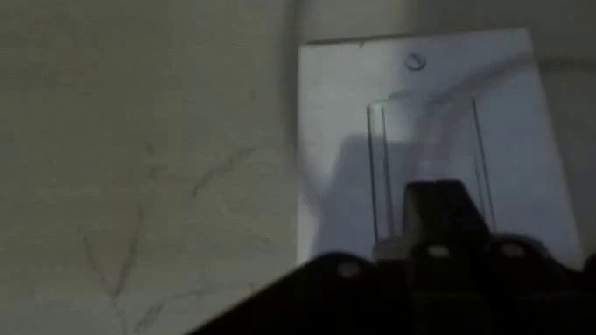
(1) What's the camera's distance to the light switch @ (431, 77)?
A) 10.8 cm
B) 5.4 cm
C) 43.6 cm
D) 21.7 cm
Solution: D) 21.7 cm
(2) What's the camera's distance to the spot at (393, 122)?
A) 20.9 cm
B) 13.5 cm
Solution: A) 20.9 cm
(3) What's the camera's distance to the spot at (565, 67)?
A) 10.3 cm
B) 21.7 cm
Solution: B) 21.7 cm
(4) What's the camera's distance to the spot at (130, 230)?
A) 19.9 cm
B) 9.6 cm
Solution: A) 19.9 cm
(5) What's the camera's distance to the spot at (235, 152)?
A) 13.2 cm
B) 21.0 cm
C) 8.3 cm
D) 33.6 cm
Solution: B) 21.0 cm
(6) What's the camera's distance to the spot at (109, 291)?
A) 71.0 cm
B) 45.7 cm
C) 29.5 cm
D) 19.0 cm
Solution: D) 19.0 cm
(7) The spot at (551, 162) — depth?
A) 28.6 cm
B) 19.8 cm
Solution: B) 19.8 cm
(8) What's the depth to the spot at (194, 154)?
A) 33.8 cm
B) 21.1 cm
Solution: B) 21.1 cm
